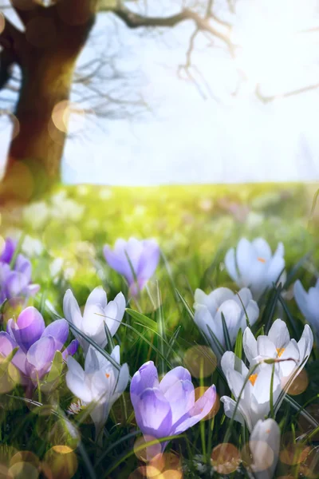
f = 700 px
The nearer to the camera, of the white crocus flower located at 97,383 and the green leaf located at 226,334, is the white crocus flower.
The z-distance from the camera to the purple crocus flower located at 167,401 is 0.406 meters.
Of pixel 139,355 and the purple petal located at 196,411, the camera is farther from pixel 139,355.
